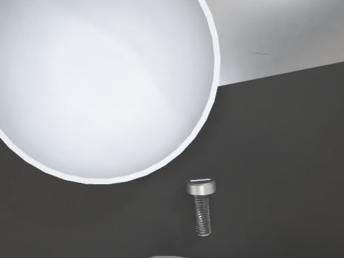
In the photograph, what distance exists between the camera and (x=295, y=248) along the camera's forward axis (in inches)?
7.65

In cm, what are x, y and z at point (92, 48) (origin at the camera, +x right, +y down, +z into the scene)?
(-4.9, -5.0, 17.3)

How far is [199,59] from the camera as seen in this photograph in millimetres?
158

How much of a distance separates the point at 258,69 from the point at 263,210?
0.318ft

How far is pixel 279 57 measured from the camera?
0.185 meters

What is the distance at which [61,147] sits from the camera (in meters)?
0.161

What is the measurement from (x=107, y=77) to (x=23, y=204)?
0.102m

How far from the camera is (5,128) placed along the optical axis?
144 mm

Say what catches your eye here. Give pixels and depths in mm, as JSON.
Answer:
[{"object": "bolt", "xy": [202, 201], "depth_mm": 174}, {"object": "bowl", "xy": [94, 70], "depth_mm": 174}]

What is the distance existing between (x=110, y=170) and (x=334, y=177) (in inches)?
6.04

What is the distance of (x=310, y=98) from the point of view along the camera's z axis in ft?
0.610

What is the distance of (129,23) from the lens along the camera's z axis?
0.173 m

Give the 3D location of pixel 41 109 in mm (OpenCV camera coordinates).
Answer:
(-78, -12, 166)

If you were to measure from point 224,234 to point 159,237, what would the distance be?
46 mm

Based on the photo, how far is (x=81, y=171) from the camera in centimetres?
15.1
